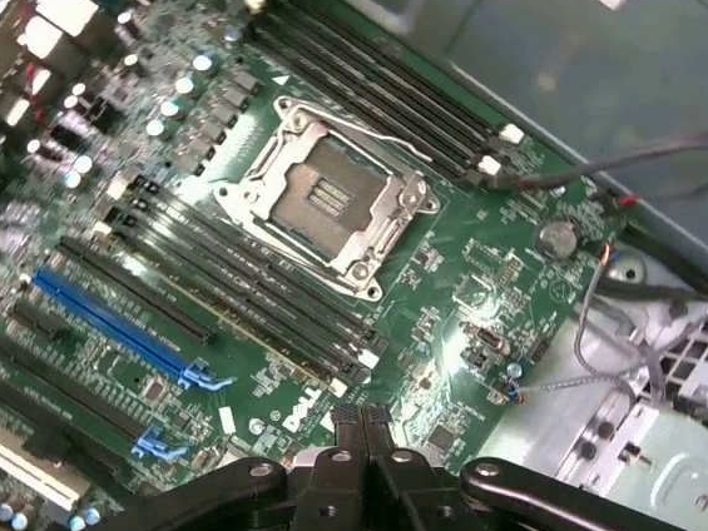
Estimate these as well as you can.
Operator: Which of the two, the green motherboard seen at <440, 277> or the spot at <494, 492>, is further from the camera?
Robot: the green motherboard seen at <440, 277>
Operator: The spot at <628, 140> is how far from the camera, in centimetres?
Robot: 23.2 centimetres
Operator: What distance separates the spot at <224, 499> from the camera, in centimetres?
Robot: 8.9 centimetres
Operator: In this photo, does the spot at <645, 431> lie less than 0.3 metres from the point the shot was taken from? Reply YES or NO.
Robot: YES
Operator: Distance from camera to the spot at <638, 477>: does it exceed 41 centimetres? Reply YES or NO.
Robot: NO
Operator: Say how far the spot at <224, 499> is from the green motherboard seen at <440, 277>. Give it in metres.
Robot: 0.194 metres
